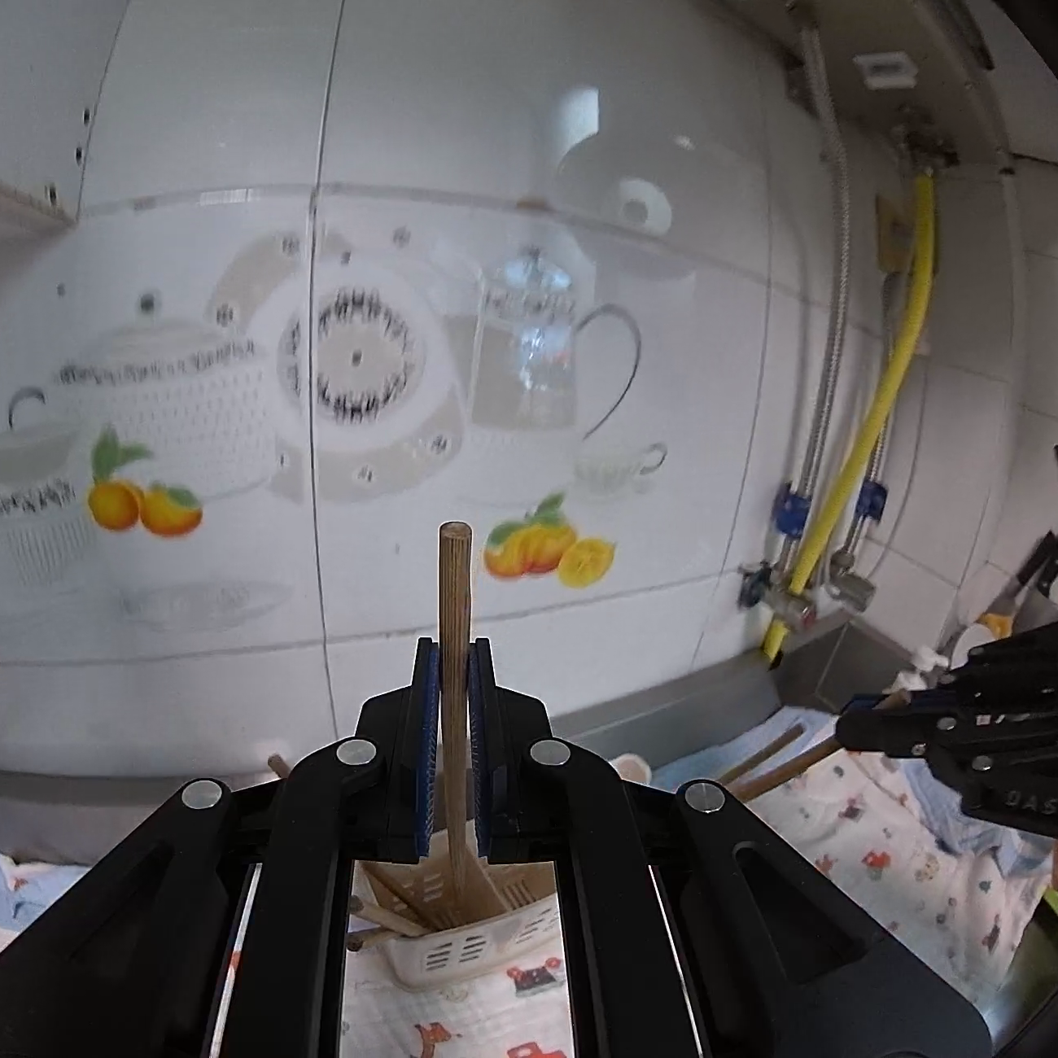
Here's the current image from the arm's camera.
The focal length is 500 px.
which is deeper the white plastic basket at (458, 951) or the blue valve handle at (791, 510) the blue valve handle
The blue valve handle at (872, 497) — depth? 38.3 cm
